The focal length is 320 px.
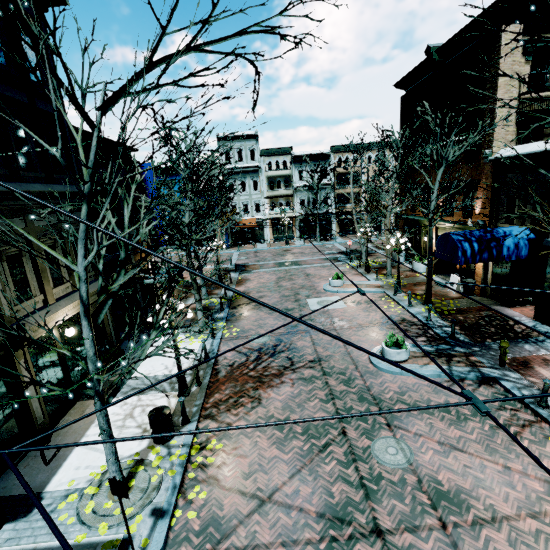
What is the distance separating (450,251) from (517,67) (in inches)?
366

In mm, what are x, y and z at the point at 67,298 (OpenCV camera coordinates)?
(-7106, 806, 11013)

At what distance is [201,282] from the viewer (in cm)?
2127

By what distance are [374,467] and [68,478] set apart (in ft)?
25.4

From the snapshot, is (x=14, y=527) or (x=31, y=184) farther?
(x=31, y=184)

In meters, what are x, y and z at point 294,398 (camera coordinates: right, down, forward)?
(0.66, 4.16, 10.76)

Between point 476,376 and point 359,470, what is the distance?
19.1 feet

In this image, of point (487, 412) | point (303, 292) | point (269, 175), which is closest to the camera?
point (487, 412)

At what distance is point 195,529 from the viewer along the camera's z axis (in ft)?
22.2

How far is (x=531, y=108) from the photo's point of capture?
1554cm

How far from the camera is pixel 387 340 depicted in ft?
41.8

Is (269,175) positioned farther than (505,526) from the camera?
Yes

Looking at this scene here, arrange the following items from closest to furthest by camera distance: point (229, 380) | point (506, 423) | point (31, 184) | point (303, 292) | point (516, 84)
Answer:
point (506, 423), point (31, 184), point (229, 380), point (516, 84), point (303, 292)

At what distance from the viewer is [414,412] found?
378 inches

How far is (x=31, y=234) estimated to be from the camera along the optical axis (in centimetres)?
979

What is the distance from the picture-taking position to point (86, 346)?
6596mm

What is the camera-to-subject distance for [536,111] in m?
15.4

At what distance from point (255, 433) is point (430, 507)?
4.67 metres

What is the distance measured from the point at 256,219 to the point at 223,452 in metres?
37.0

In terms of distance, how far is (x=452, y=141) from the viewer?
15.2m

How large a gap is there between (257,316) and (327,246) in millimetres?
22191

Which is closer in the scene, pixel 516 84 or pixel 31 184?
pixel 31 184

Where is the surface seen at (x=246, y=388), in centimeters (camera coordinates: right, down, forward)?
(-102, 411, 1156)
